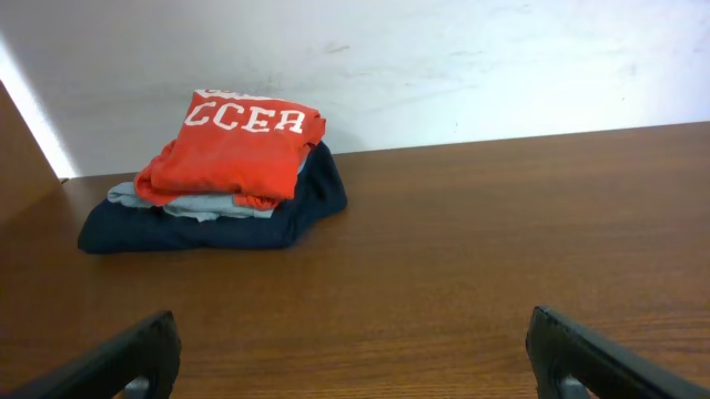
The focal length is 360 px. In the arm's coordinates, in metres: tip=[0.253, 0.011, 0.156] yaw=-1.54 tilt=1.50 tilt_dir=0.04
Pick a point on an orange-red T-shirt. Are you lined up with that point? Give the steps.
Orange-red T-shirt: at (247, 137)
Where the gripper would land if lowered vertically: below the image
Error right in the image: about -0.135 m
Error up in the image: about 0.336 m
Image right, in the arm's axes = (cos(yaw), sin(yaw)) = (cos(-1.54), sin(-1.54)) = (0.031, -1.000)
Image up, in the arm's axes = (-sin(yaw), cos(yaw)) = (1.000, 0.031)
Move = error right * image right + error up * image up = -0.135 * (0.031, -1.000) + 0.336 * (1.000, 0.031) = (0.332, 0.145) m
Target = tip + move = (0.253, 0.011) + (0.332, 0.145) = (0.585, 0.156) m
Length of the move = sqrt(0.332^2 + 0.145^2) = 0.362 m
Lined up (within 0.02 m)? 0.362 >= 0.02, so no
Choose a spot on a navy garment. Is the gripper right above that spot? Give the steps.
Navy garment: at (124, 228)
Where the gripper would land if lowered vertically: below the image
Error right in the image: about -0.281 m
Error up in the image: about 0.271 m
Image right, in the arm's axes = (cos(yaw), sin(yaw)) = (cos(-1.54), sin(-1.54)) = (0.031, -1.000)
Image up, in the arm's axes = (-sin(yaw), cos(yaw)) = (1.000, 0.031)
Move = error right * image right + error up * image up = -0.281 * (0.031, -1.000) + 0.271 * (1.000, 0.031) = (0.262, 0.289) m
Target = tip + move = (0.253, 0.011) + (0.262, 0.289) = (0.515, 0.300) m
Length of the move = sqrt(0.262^2 + 0.289^2) = 0.390 m
Lined up (within 0.02 m)? 0.390 >= 0.02, so no
